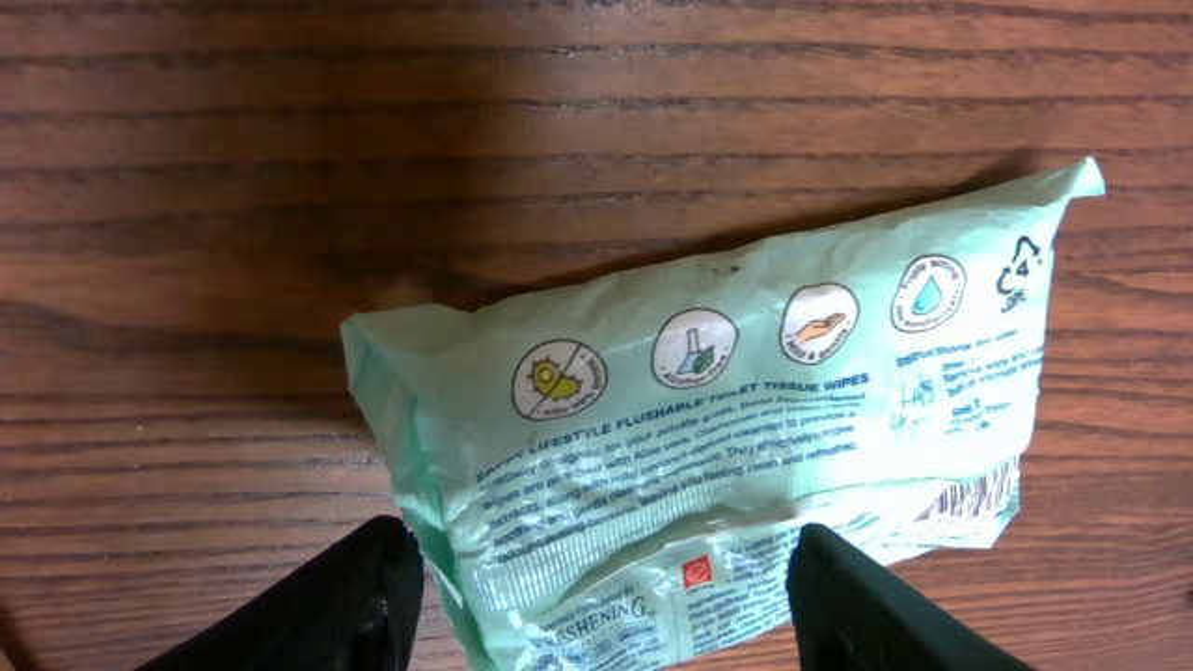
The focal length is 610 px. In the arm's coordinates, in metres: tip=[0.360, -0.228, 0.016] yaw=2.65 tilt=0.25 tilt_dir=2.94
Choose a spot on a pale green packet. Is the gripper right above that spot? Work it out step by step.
Pale green packet: pixel (681, 407)
Going straight down, the gripper lands at: (592, 551)
Offset right in the picture ≈ 0.015 m
Offset up in the picture ≈ 0.024 m
Picture right, in the arm's axes = (cos(yaw), sin(yaw)) = (cos(2.65), sin(2.65)) = (-0.882, 0.472)
Picture up, in the arm's axes = (-sin(yaw), cos(yaw)) = (-0.472, -0.882)
Move = offset right * picture right + offset up * picture up = 0.015 * (-0.882, 0.472) + 0.024 * (-0.472, -0.882) = (-0.025, -0.014) m
Goal = tip + move = (0.360, -0.228) + (-0.025, -0.014) = (0.335, -0.242) m
Distance to move = sqrt((-0.025)^2 + (-0.014)^2) = 0.029 m
Lined up (within 0.02 m)? 0.029 >= 0.02, so no
